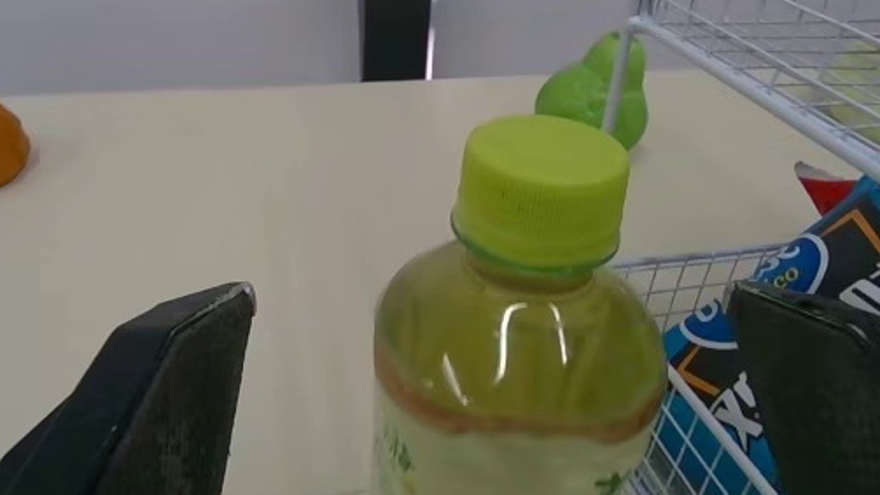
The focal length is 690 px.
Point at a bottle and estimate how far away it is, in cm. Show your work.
Position in the image: (509, 396)
Opposite edges: (377, 382), (664, 395)
Apparent span = √((664 − 377)² + (395 − 382)²) = 287 px
True span ≈ 5.8 cm
Distance from the camera = focal length × true span / apparent span = 690 × 5.8 / 287 = 13.9 cm
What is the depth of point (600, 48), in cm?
45.3
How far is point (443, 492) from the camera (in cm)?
14.0
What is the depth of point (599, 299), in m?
0.131
